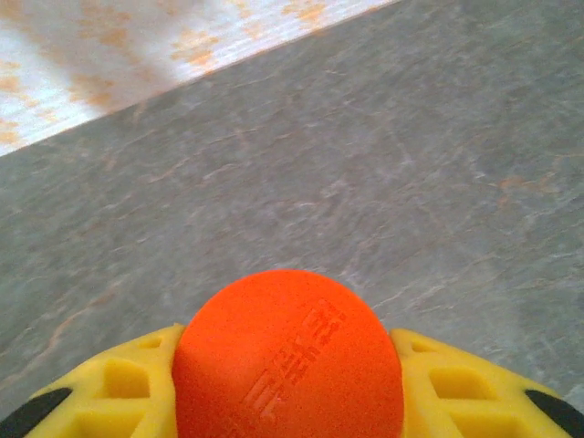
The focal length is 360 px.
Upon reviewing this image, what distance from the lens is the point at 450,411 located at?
0.201 ft

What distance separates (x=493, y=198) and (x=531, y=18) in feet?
0.69

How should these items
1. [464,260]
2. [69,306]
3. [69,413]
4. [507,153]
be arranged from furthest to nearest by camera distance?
1. [69,306]
2. [507,153]
3. [464,260]
4. [69,413]

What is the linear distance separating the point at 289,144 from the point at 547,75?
25.1 cm

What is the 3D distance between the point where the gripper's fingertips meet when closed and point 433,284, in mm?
217

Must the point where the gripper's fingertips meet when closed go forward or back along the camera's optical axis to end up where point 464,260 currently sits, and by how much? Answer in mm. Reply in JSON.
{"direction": "forward", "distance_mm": 188}

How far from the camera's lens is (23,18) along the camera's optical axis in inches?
14.05

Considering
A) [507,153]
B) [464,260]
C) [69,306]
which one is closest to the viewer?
[464,260]

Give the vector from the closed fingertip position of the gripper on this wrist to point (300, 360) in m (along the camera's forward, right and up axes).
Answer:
(-0.017, 0.001, 0.004)

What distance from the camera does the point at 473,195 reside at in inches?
11.84

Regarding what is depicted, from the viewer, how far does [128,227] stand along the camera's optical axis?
1.259 ft

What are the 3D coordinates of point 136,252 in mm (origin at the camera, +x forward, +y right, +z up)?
(368, -165, -38)

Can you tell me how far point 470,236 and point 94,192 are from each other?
1.323 feet

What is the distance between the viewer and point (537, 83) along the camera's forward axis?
12.87 inches

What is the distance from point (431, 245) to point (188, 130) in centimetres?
29.7

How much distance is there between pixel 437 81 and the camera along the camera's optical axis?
14.02 inches

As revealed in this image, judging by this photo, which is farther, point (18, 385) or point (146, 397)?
point (18, 385)

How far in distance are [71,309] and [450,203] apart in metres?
0.38

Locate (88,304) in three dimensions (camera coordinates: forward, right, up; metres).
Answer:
(0.357, -0.209, -0.089)

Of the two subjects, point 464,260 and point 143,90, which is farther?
point 143,90

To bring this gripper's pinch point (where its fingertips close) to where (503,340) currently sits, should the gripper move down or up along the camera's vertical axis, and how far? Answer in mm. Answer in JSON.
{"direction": "down", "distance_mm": 54}

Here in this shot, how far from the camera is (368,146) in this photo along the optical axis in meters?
0.35

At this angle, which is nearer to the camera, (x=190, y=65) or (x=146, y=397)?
(x=146, y=397)

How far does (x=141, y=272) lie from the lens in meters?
0.36

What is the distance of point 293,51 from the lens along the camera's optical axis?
428mm

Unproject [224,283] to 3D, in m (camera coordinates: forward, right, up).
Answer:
(0.328, -0.066, -0.062)
